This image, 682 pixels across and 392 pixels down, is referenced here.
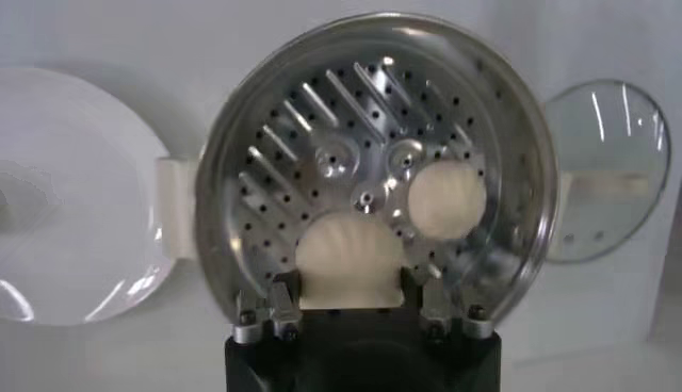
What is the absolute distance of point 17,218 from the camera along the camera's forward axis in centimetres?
43.3

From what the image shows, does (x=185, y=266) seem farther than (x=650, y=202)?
No

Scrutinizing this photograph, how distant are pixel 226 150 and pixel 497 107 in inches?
9.73

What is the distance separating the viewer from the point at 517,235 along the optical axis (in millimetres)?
337

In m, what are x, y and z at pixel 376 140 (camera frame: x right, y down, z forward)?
(0.032, -0.060, 0.338)

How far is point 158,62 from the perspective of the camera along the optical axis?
421 millimetres

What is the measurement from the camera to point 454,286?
36.7 centimetres

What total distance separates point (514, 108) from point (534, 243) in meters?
0.121

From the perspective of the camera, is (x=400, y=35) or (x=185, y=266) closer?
(x=400, y=35)

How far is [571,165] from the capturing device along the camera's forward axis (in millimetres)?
543

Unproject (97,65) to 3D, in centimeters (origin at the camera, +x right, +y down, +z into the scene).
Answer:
(-29.0, -16.1, 41.0)

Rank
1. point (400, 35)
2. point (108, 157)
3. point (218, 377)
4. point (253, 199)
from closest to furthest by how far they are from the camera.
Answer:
point (400, 35), point (253, 199), point (108, 157), point (218, 377)

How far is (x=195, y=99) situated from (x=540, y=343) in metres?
0.694

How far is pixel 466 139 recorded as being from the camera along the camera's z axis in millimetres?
351

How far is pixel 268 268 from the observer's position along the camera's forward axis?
0.354m

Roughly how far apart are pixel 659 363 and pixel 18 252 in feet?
3.634

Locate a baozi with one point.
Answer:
(350,259)

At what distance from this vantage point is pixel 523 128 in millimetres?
305
